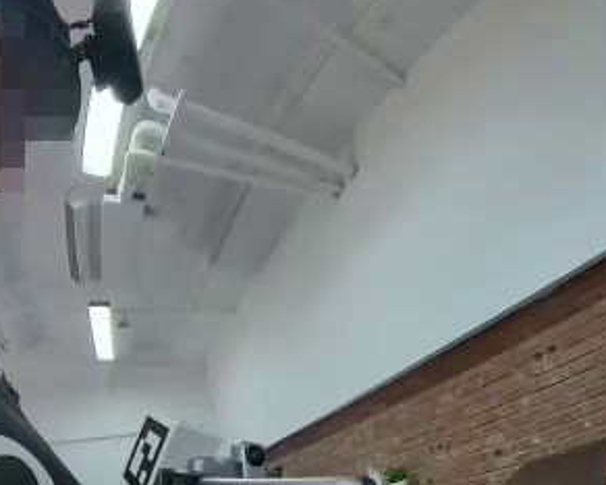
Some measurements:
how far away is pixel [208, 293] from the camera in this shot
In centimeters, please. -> 344.6 cm.
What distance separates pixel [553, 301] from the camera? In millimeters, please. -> 995 mm.
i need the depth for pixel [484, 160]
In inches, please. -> 52.3 in.
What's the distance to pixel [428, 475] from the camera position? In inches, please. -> 50.5 in.
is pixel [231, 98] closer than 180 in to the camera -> Yes.
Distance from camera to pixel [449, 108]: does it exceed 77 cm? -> Yes.
